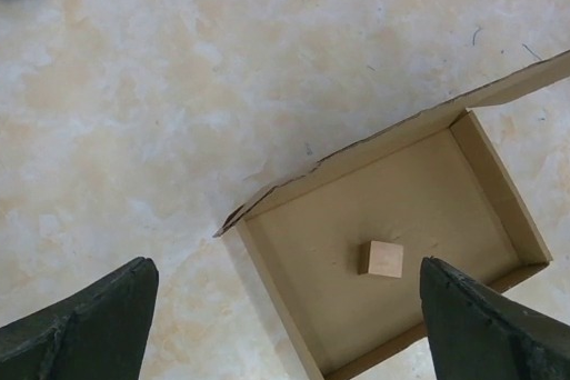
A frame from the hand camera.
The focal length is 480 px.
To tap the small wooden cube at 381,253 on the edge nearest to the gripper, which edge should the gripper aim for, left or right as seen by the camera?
left

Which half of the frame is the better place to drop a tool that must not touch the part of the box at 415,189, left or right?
left

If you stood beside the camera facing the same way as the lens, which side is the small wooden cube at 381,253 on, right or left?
right

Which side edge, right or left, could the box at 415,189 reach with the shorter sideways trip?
right

